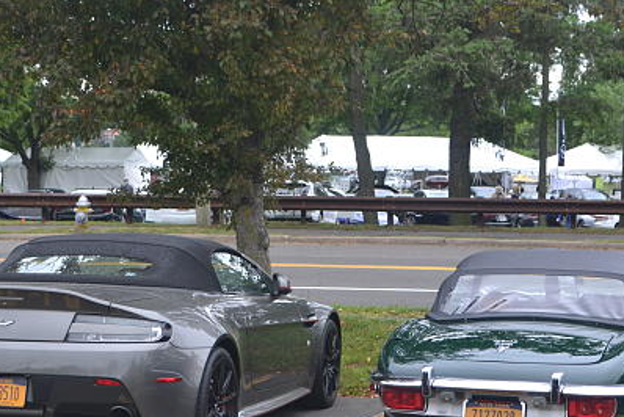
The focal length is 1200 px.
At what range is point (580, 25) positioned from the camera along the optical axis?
30.1 metres

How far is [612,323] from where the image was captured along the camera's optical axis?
695 cm

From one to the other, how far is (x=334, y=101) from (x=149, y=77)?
2.10 meters

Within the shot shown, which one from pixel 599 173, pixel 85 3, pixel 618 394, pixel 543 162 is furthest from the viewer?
pixel 599 173

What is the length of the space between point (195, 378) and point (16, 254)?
1.92 metres

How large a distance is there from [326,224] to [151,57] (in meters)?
19.7

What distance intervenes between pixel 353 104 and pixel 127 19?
1954 cm

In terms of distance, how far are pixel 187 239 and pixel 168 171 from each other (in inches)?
152

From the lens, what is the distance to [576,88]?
33628mm

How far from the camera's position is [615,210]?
94.8 ft

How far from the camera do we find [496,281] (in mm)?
7584

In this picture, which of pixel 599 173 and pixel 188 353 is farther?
pixel 599 173

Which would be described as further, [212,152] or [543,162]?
[543,162]

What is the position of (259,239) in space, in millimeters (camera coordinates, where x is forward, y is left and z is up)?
(12039, 525, -306)

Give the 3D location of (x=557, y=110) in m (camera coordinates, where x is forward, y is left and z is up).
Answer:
(34.58, -7.04, 2.81)

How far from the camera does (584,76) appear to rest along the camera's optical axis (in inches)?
1245

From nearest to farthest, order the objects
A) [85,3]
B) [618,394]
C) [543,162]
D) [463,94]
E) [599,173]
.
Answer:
[618,394]
[85,3]
[463,94]
[543,162]
[599,173]

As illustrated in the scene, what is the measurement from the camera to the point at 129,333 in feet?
21.3

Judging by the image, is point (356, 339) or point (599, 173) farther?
point (599, 173)

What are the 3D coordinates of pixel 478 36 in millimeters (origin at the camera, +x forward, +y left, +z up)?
(30143, -4166, 4280)

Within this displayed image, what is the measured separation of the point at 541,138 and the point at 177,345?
32.3 metres

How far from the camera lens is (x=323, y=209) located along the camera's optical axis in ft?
97.6

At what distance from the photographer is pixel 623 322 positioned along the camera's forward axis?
699 cm
